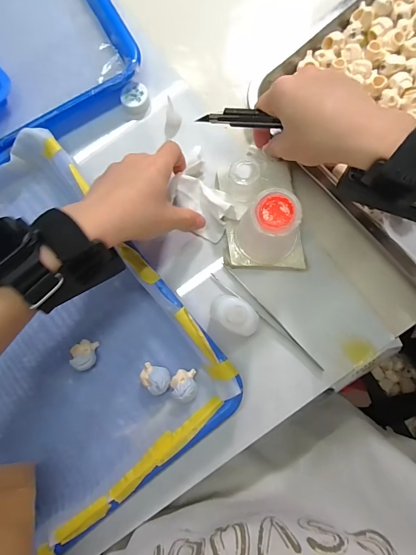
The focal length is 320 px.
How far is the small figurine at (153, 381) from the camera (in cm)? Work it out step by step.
Opposite edges: (139, 375), (169, 385)
Physical size ≈ 2.9 cm
Size in pixels = √((169 − 139)² + (385 − 375)²) = 32 px
Depth = focal length × physical size / size in pixels = 320 × 2.9 / 32 = 29.0 cm
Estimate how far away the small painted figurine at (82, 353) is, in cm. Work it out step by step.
Opposite edges: (84, 339), (84, 371)
Physical size ≈ 3.0 cm
Size in pixels = 371 − 339 = 32 px
Depth = focal length × physical size / size in pixels = 320 × 3.0 / 32 = 30.0 cm
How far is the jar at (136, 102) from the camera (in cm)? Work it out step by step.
Opposite edges: (134, 81), (134, 118)
Physical size ≈ 4.0 cm
Size in pixels = 118 − 81 = 37 px
Depth = focal length × physical size / size in pixels = 320 × 4.0 / 37 = 34.6 cm
